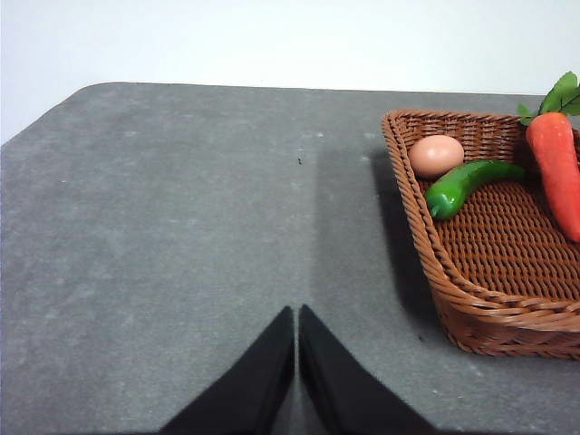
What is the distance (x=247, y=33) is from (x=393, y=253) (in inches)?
19.19

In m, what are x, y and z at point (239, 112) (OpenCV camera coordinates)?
(-0.084, -0.155, 0.606)

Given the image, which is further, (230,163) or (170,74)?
(170,74)

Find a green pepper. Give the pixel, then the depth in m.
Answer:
[467,183], 0.368 m

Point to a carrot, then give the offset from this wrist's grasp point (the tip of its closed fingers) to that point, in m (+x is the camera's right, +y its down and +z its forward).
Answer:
[556, 168], offset (0.230, -0.074, 0.245)

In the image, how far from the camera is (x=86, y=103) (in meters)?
0.615

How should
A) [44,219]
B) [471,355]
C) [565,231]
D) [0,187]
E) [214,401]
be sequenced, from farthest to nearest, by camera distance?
[0,187], [44,219], [565,231], [471,355], [214,401]

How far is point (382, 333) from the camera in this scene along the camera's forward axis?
0.271 metres

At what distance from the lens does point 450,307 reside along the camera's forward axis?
0.725 ft

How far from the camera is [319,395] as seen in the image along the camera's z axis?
8.5cm

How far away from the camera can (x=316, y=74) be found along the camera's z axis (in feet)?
2.318

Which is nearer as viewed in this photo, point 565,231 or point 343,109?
point 565,231

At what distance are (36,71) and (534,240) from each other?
0.753 m

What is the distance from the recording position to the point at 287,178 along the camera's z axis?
444 mm

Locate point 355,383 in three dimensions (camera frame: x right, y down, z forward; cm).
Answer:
(1.1, 3.2, 8.0)

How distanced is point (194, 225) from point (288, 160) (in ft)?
0.520

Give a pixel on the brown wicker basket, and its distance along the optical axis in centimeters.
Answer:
[479, 303], 20.7 centimeters

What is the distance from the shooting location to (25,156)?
1.525 feet

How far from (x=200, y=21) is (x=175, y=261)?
48.1cm

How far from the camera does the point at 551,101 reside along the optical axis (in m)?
0.411
